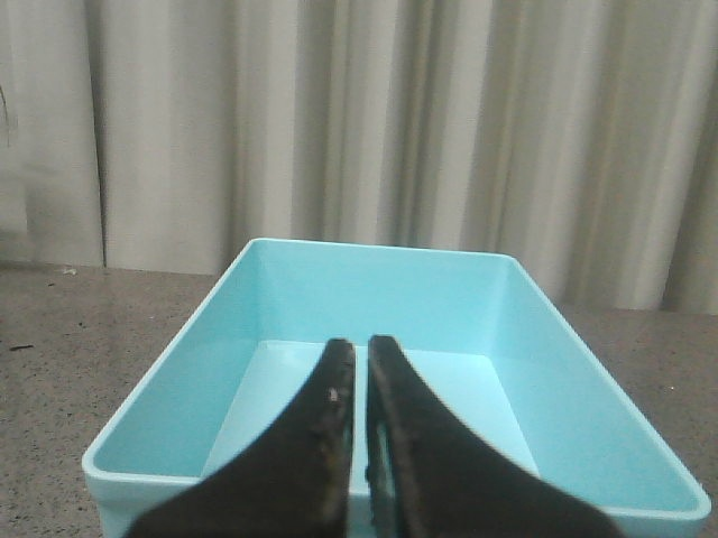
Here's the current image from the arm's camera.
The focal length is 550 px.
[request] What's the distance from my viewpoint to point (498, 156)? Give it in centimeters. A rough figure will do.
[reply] 69 centimetres
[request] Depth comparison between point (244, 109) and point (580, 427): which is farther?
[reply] point (244, 109)
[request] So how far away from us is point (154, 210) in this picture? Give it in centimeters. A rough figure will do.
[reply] 68 centimetres
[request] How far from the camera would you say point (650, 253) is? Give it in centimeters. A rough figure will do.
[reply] 69 centimetres
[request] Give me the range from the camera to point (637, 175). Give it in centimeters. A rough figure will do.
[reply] 68 centimetres
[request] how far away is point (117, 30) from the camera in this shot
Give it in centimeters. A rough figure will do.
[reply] 62 centimetres
